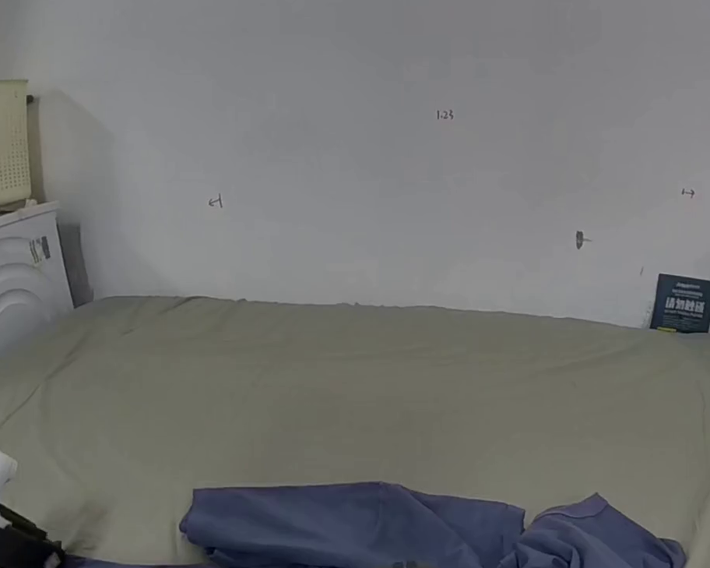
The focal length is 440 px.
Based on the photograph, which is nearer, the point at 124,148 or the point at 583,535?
the point at 583,535

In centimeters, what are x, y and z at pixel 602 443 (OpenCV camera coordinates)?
(32.0, 19.6, 48.2)

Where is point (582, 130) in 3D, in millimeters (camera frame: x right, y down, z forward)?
(525, -392, 943)

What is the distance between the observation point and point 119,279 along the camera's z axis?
1456 millimetres

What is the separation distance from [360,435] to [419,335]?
0.371 metres

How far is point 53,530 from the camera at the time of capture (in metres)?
0.378

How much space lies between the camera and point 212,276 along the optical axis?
1330mm

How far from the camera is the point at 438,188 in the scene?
1.079 m

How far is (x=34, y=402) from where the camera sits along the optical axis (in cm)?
67.2

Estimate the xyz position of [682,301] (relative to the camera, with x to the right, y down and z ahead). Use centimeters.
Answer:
(84.0, 0.6, 94.1)

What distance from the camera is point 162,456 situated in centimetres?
51.7

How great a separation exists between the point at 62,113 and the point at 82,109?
127 mm

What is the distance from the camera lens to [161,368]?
0.782 meters

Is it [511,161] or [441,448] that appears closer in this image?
[441,448]

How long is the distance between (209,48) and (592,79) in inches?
39.94

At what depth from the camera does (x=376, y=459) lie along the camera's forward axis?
19.48 inches

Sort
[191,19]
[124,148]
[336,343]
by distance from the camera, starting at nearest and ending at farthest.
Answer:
[336,343], [191,19], [124,148]

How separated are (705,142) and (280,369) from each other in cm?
111.0

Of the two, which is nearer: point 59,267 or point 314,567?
point 314,567

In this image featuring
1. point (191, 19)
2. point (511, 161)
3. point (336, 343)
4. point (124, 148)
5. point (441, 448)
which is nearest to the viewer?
point (441, 448)

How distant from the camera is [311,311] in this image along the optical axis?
106.1 centimetres

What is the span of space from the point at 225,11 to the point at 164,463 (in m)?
1.193

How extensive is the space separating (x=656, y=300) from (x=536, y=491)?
819 millimetres
